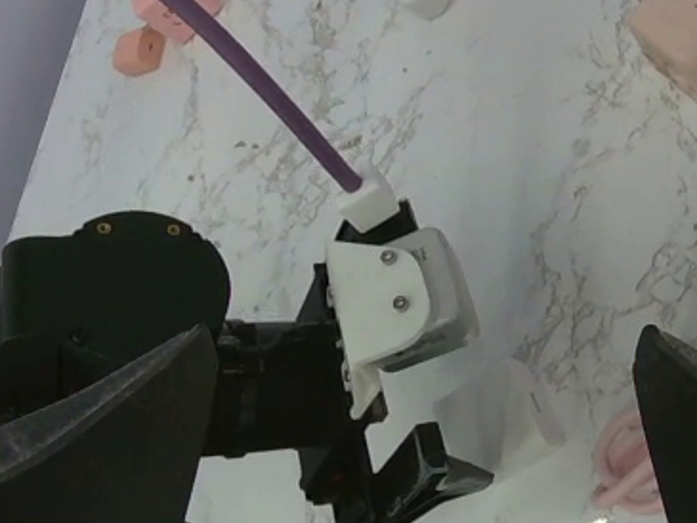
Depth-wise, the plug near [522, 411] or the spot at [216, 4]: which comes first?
The plug near [522, 411]
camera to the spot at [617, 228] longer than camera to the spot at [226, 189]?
Nope
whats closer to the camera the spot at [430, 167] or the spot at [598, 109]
The spot at [598, 109]
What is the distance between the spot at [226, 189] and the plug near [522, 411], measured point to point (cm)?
About 34.6 centimeters
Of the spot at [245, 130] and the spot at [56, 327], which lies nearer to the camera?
The spot at [56, 327]
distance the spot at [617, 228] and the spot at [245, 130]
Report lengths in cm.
About 36.0 centimeters
